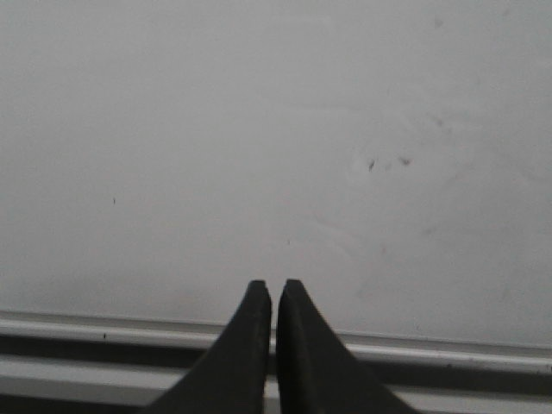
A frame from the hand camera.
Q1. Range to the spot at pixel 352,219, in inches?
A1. ~9.8 inches

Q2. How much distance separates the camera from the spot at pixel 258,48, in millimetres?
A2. ~223 millimetres

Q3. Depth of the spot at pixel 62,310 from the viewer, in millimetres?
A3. ~288 millimetres

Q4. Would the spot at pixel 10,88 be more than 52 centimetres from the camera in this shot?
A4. No

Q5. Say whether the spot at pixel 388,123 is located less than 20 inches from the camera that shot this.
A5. Yes

